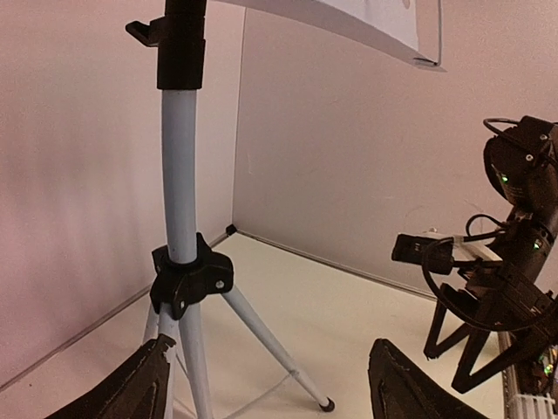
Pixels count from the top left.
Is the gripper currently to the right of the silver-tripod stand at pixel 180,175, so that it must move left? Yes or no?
yes
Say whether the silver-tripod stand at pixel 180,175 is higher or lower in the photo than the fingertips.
higher
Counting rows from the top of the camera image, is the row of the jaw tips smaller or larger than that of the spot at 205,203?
larger
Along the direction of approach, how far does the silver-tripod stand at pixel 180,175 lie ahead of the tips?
about 9.1 centimetres
